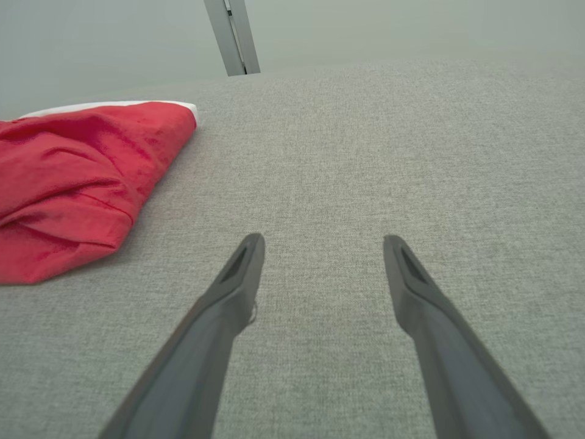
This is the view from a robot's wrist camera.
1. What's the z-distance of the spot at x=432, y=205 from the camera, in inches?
Depth: 6.8 inches.
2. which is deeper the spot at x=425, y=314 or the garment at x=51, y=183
Looks like the garment at x=51, y=183.
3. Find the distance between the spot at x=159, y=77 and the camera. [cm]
The camera is 69.3 centimetres from the spot at x=159, y=77.
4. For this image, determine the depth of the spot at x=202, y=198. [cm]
20.7 centimetres.
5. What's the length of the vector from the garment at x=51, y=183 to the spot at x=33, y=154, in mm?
22 millimetres
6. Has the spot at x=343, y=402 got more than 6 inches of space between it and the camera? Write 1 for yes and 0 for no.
0
